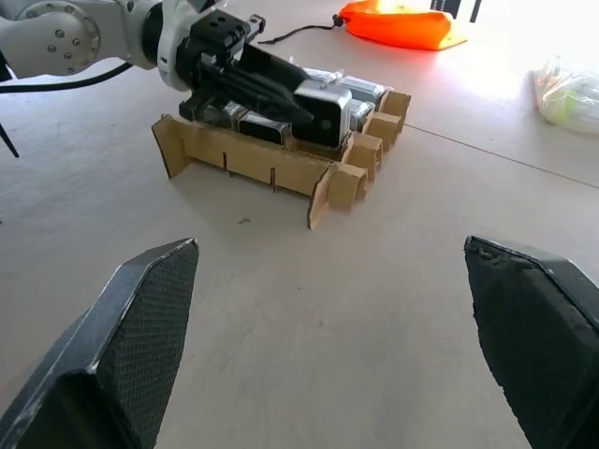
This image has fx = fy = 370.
**Please determine whether point (397,322) is closer to the camera than the tray @ (254,159). (Y/N)**
Y

**More than 9 in between the camera and point (216,210)? (Y/N)**
Y

**Compute the depth of point (286,358) in camera coordinates.**
About 8.1 in

**depth check: point (243,169) vs point (581,98), which is farther**
Point (581,98)

**Depth of point (361,311) from the viewer?**
About 8.9 in

**I want to know how far point (248,263) is from the camera.**
About 9.9 in

